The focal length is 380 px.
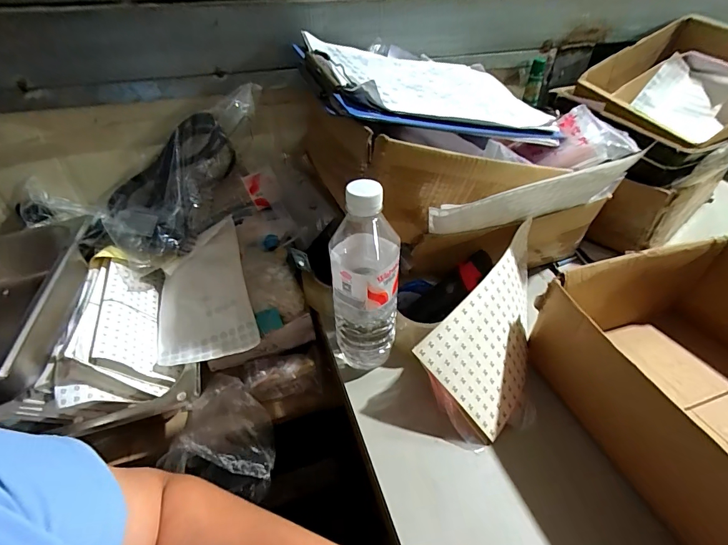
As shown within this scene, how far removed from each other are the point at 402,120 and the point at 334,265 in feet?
0.54

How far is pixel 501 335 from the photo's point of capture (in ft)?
1.32

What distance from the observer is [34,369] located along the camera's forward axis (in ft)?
1.29

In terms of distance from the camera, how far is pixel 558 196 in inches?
17.65

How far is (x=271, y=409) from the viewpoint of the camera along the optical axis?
491 mm

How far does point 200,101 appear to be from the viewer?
0.54 metres

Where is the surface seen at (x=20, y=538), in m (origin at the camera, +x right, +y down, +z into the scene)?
(-0.164, 0.127, 0.184)

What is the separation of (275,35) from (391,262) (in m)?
0.40

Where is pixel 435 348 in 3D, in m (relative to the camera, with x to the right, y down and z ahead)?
(0.071, 0.076, 0.382)

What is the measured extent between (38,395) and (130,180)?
32.4cm

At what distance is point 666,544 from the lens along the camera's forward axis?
310 millimetres

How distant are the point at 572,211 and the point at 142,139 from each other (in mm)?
610

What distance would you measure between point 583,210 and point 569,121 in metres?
0.12

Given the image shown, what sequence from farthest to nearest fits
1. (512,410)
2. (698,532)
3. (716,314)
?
(716,314) → (512,410) → (698,532)

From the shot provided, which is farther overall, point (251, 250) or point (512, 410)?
point (251, 250)

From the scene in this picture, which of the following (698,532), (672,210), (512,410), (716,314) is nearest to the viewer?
(698,532)

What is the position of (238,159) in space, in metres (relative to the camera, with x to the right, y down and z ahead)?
(-0.193, -0.174, 0.589)

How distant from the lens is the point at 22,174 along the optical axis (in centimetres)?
54.6

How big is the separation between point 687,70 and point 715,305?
1.534 feet

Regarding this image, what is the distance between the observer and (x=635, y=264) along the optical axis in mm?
426

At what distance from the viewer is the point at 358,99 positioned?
38.2 centimetres

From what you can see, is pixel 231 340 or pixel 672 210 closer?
pixel 231 340

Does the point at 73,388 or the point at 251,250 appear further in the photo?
the point at 251,250
